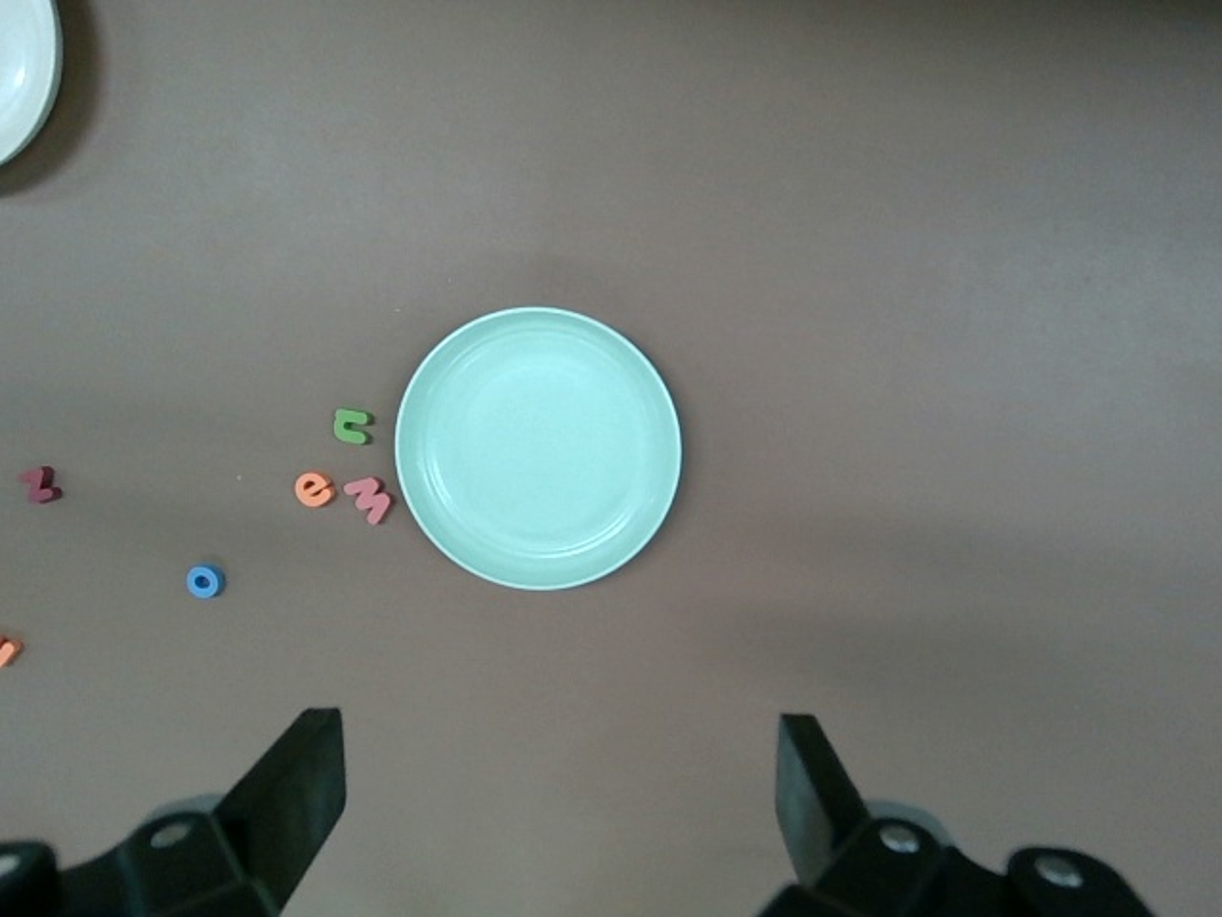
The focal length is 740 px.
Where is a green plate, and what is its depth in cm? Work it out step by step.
Location: (537, 430)
Edge pixels: (396, 448), (680, 448)
Size in the image = 680 - 396 = 284 px
True size ≈ 19.8 cm
Depth = focal length * true size / size in the image = 740 * 19.8 / 284 = 51.6 cm
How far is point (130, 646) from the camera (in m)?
0.583
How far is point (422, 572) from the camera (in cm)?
55.9
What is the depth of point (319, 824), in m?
0.138
